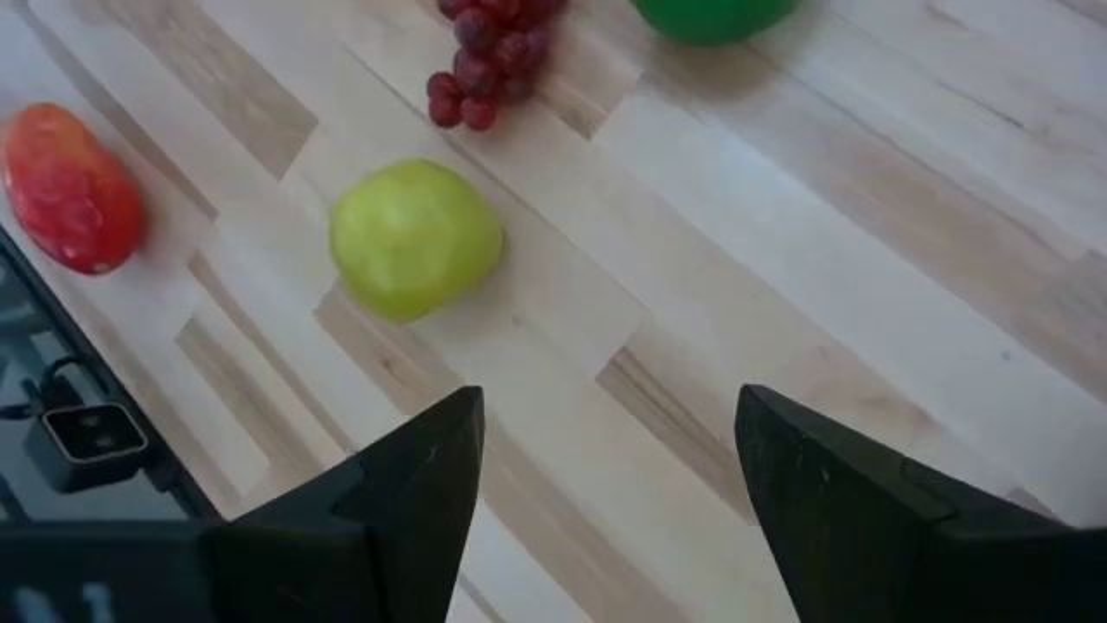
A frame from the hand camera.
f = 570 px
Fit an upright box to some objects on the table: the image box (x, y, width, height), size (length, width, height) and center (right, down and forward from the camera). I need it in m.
1. green apple: [330, 159, 173, 163]; [0.067, 0.062, 0.069]; [-0.057, -0.031, 0.274] m

